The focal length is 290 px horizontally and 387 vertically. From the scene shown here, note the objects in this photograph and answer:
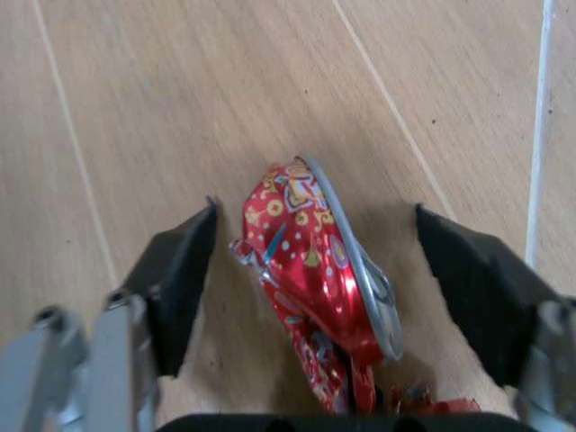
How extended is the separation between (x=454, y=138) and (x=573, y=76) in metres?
0.066

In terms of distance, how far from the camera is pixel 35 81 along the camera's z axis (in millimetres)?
172

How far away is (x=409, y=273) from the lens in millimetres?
141

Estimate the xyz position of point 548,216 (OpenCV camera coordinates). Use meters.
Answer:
(0.132, -0.001, 0.145)

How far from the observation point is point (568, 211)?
145mm

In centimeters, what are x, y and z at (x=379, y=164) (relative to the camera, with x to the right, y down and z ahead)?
(4.9, -2.2, 15.4)

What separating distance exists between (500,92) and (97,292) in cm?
22.7

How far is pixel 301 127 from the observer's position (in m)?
0.158

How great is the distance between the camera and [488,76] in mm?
155

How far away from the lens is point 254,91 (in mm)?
163

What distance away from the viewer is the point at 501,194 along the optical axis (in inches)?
5.81

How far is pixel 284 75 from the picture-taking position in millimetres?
165

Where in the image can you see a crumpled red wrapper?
[315,278]

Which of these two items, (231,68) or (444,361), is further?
(231,68)

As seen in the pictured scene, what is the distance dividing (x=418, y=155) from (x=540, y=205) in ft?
0.206

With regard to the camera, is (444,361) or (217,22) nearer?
(444,361)

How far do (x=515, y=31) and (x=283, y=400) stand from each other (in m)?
0.190
